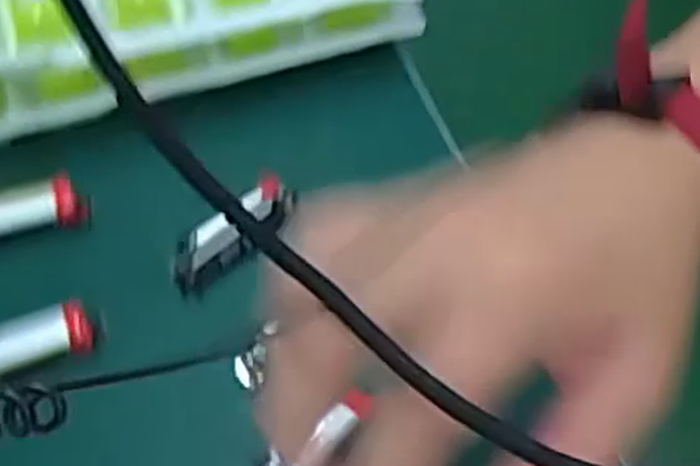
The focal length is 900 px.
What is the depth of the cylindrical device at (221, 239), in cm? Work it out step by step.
Endpoints: (173, 278), (288, 191)
Physical size: about 6.6 cm
Size in the image = sqrt((288 - 173)^2 + (278 - 191)^2) = 144 px
Depth = focal length * physical size / size in the image = 900 * 6.6 / 144 = 41.2 cm
